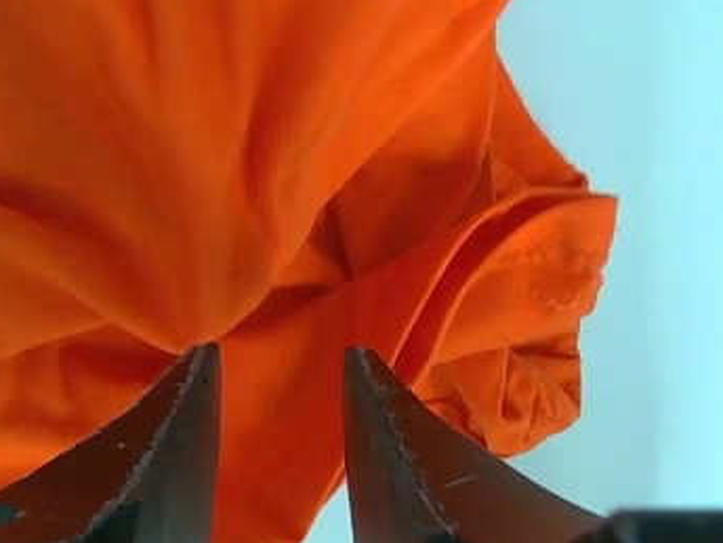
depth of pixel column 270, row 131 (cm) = 16
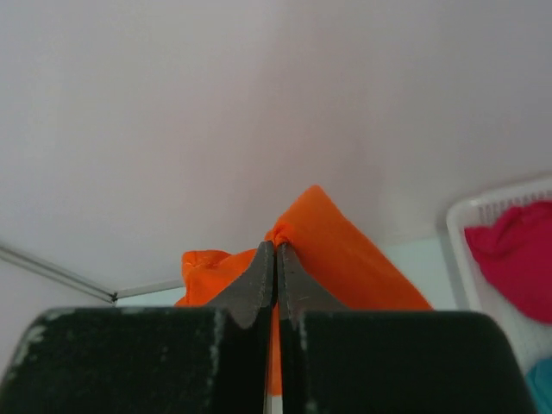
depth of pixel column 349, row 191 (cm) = 57
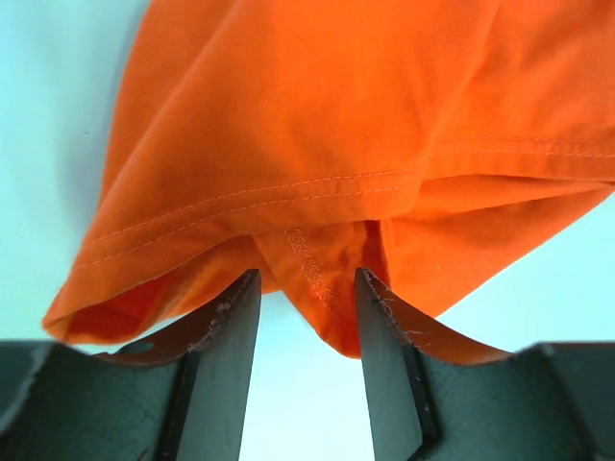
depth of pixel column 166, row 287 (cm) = 14
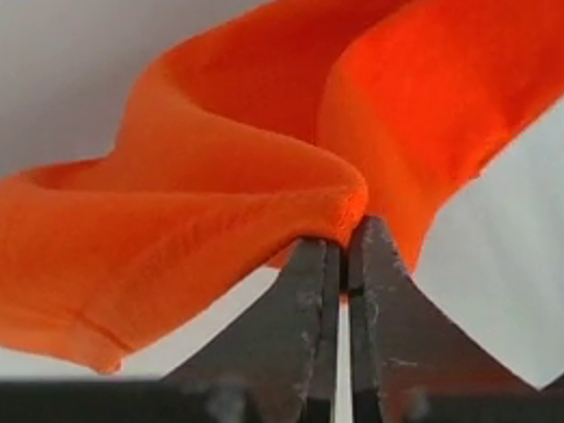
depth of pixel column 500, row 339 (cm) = 65
